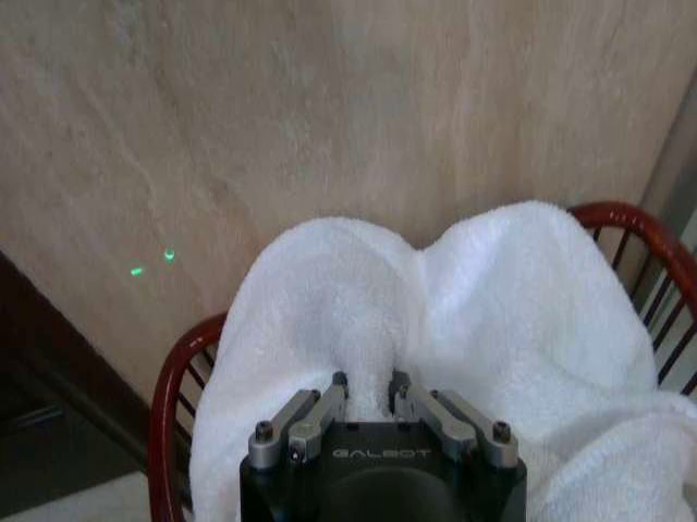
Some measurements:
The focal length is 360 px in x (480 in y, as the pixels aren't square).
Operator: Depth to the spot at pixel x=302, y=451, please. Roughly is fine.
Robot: 5 in
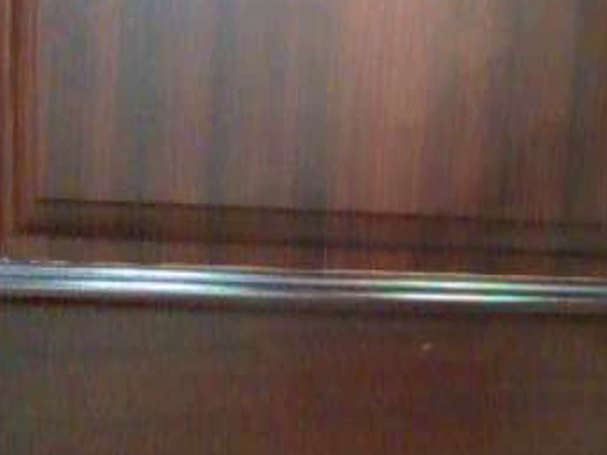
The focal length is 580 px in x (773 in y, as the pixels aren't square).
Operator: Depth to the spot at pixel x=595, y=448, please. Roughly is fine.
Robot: 14 in
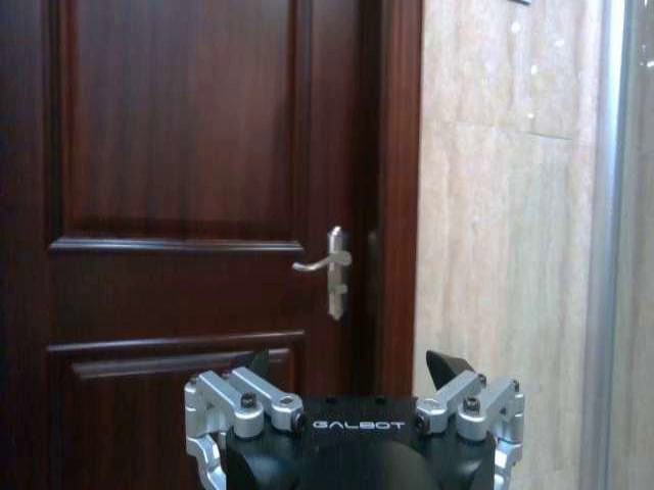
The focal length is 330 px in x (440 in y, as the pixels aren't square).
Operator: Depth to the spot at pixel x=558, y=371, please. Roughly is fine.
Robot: 31 in
